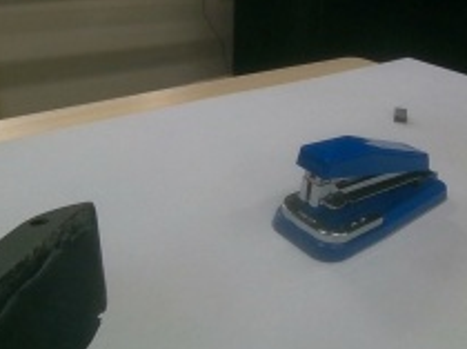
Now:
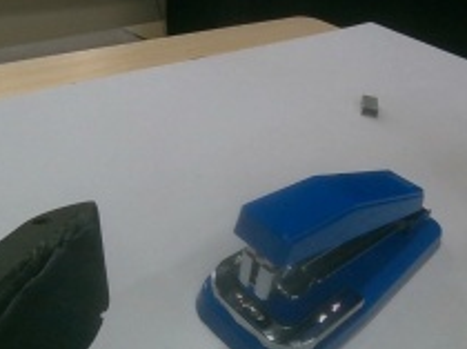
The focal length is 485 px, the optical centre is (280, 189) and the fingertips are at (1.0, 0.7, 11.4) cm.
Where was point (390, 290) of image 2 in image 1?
[404, 218]
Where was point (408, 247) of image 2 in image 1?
[419, 194]
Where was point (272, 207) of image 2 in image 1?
[318, 147]
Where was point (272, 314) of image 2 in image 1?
[321, 220]
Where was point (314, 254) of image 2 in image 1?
[347, 181]
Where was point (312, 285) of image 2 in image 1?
[347, 203]
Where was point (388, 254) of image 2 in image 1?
[403, 196]
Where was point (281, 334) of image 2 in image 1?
[327, 230]
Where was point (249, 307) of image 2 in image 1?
[306, 217]
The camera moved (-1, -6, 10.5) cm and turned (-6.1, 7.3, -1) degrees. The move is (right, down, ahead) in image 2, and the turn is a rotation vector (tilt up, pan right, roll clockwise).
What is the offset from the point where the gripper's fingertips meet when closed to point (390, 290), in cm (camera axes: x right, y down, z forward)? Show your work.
In image 1: (404, 218)
Lens distortion: small
Without the rotation = (404, 218) rotated by (6.1, -7.3, 1) degrees = (340, 168)
Parallax in y = 168 - 290 = -122 px
Pixels from centre = 168 - 189 = -21 px
Depth = (focal length * move down - pixels from centre * move ahead) / parallax = (485 * (-6) - (-21) * 10.5) / (-122) = (-2910 - (-220.5)) / (-122) = -2689.5 / (-122) = 22.0 cm
Right of the camera = (x - centre x) * depth / focal length = (390 - 280) * 22.0 / 485 = 5.0 cm
Down from the camera = (y - centre y) * depth / focal length = (290 - 189) * 22.0 / 485 = 4.6 cm
Offset = (right, down, depth) - fingertips = (5.0, 4.6, 22.0) - (1.0, 0.7, 11.4) = (4.0, 3.9, 10.6) cm
Between the fingers? no
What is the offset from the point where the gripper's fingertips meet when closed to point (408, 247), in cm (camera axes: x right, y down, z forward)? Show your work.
In image 1: (419, 194)
Lens distortion: small
Without the rotation = (419, 194) rotated by (6.1, -7.3, 1) degrees = (355, 145)
Parallax in y = 145 - 247 = -102 px
Pixels from centre = 145 - 189 = -44 px
Depth = (focal length * move down - pixels from centre * move ahead) / parallax = (485 * (-6) - (-44) * 10.5) / (-102) = (-2910 - (-462)) / (-102) = -2448 / (-102) = 24.0 cm
Right of the camera = (x - centre x) * depth / focal length = (408 - 280) * 24.0 / 485 = 6.3 cm
Down from the camera = (y - centre y) * depth / focal length = (247 - 189) * 24.0 / 485 = 2.9 cm
Offset = (right, down, depth) - fingertips = (6.3, 2.9, 24.0) - (1.0, 0.7, 11.4) = (5.3, 2.2, 12.6) cm
Between the fingers? no
